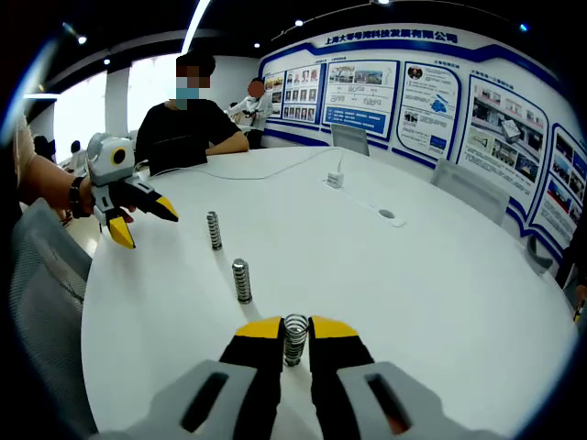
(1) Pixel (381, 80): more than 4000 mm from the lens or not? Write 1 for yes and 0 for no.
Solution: 0
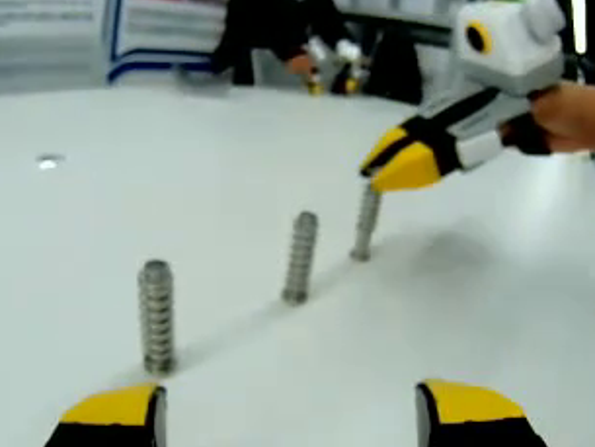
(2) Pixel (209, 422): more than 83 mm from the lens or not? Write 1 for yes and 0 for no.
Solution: 1
